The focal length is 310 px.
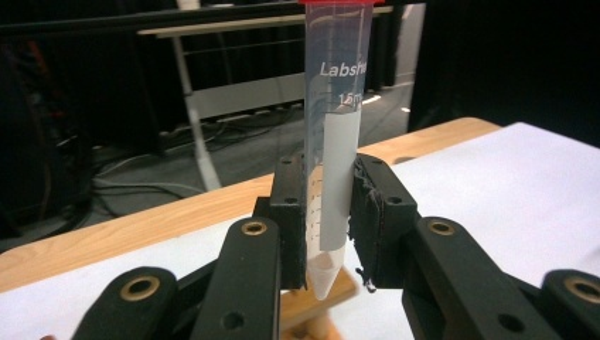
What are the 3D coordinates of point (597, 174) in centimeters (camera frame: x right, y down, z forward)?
(39.7, 0.6, 40.7)

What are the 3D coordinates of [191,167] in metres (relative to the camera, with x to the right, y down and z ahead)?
(-0.591, -0.015, 1.677)

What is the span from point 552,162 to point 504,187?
115 millimetres

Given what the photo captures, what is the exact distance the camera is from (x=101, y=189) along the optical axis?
1.531 m

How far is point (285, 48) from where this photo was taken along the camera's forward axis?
2.026m

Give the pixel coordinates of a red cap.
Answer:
(340, 0)

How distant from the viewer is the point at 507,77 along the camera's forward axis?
3.666 feet

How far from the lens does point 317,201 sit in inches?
3.58

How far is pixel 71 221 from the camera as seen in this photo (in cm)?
129.5

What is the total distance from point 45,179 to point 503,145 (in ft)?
4.603

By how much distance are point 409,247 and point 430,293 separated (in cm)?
1.1

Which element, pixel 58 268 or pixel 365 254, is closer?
pixel 365 254

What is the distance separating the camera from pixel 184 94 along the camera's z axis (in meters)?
1.488

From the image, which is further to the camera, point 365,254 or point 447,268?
point 365,254

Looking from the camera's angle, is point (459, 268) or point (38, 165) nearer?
point (459, 268)

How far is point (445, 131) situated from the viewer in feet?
1.904

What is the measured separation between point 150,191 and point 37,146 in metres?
0.512

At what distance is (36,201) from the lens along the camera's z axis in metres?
1.123
